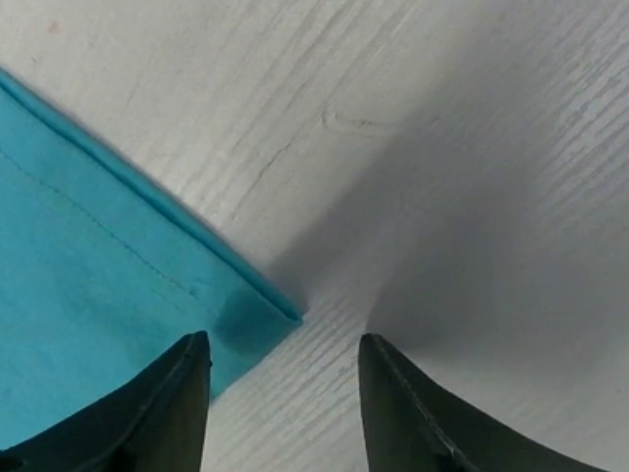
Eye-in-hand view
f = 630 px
Question: Distance from camera: which is greater, the point at [494, 447] or the point at [283, 101]? Answer in JSON.
Answer: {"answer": "point at [283, 101]"}

Question: Find the real distance, not the image one, between the point at [315, 332] and the point at [494, 447]. Report lengths in m. Answer in JSON.
Answer: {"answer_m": 0.073}

Question: What's the depth to the point at [443, 169] in m? Answer in JSON.
Answer: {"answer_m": 0.133}

